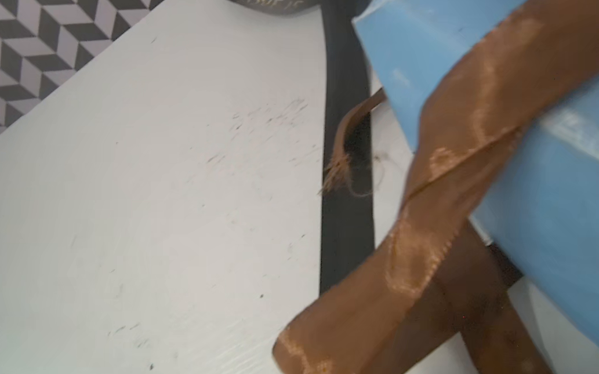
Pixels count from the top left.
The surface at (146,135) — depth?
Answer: 28.4 centimetres
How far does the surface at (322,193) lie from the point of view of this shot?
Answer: 19.7 centimetres
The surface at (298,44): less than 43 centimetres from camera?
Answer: yes
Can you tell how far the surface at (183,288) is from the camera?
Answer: 20.8 centimetres
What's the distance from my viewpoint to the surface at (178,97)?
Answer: 29.0 centimetres
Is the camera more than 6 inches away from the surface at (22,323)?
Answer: yes
